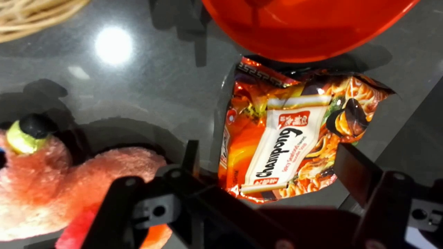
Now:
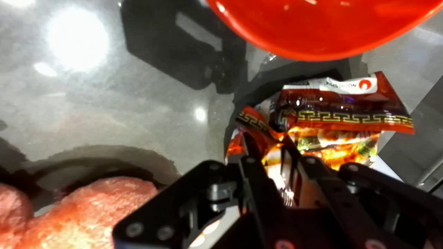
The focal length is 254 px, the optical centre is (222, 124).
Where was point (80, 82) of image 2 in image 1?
[122, 67]
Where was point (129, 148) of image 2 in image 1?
[150, 125]
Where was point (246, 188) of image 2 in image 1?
on the gripper
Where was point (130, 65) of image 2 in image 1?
[158, 58]
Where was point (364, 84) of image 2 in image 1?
hidden
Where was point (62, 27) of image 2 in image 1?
[116, 27]
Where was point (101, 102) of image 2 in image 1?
[134, 84]
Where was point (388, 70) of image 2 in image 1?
hidden
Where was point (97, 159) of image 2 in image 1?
[124, 130]
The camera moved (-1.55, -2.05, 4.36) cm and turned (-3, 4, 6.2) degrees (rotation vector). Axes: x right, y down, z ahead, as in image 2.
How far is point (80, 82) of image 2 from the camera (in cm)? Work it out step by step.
In image 1: (122, 67)
Lens distortion: small
Without the rotation = (122, 67) rotated by (3, -4, -6.2) degrees = (93, 64)
Parallax in y = 64 - 82 = -18 px
Pixels from centre = 64 - 124 = -60 px
Depth = (focal length * move down - pixels from centre * move ahead) / parallax = (254 * (-2.05) - (-60) * 4.36) / (-18) = (-520.7 - (-261.6)) / (-18) = -259.1 / (-18) = 14.4 cm
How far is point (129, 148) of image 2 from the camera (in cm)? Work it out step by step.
In image 1: (150, 125)
Lens distortion: small
Without the rotation = (150, 125) rotated by (3, -4, -6.2) degrees = (130, 121)
Parallax in y = 121 - 148 = -27 px
Pixels from centre = 121 - 124 = -3 px
Depth = (focal length * move down - pixels from centre * move ahead) / parallax = (254 * (-2.05) - (-3) * 4.36) / (-27) = (-520.7 - (-13.08)) / (-27) = -507.62 / (-27) = 18.8 cm
